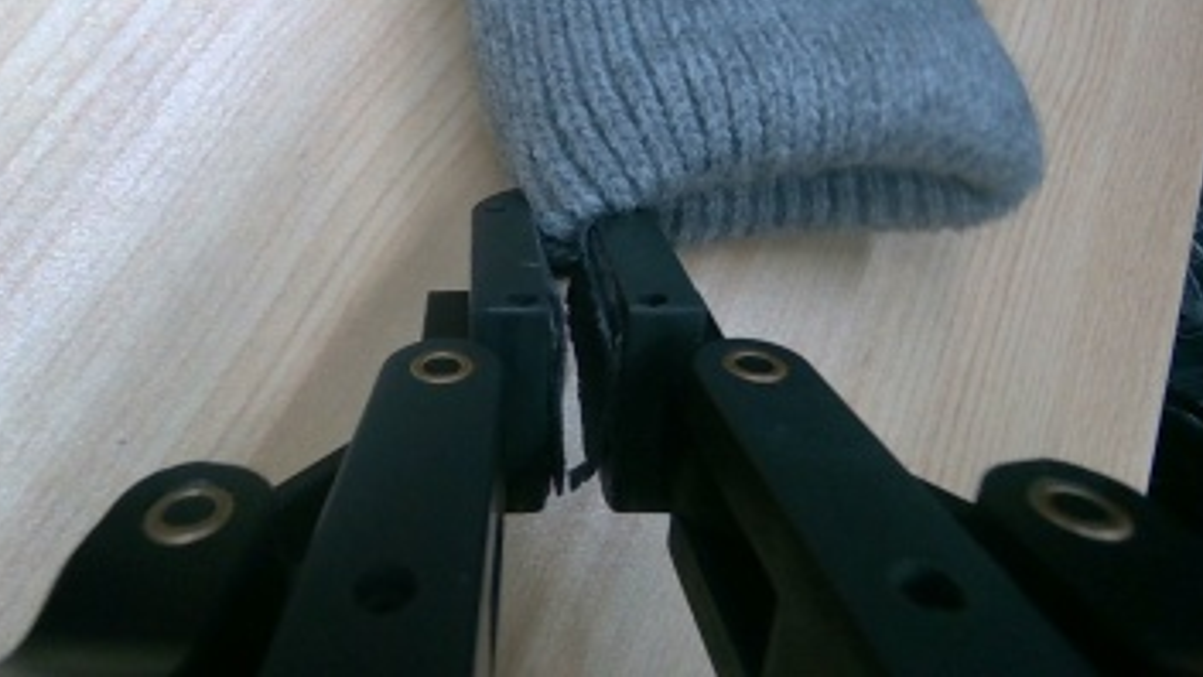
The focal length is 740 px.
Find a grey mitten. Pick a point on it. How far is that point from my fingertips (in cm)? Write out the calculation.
Where the fingertips would meet: pixel (572, 280), depth ≈ 11.2 cm
Grey mitten: pixel (750, 76), depth ≈ 9.7 cm
Ahead = object depth − fingertip depth = 9.7 − 11.2 = -1.5 cm
Right of the fingertips ≈ 2.2 cm
Down from the fingertips ≈ -2.7 cm
Total distance = √(ahead² + right² + down²) = √((-1.5)² + 2.2² + (-2.7)²) = 3.8 cm
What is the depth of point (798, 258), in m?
0.13
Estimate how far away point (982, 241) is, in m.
0.14
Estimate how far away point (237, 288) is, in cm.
10.8
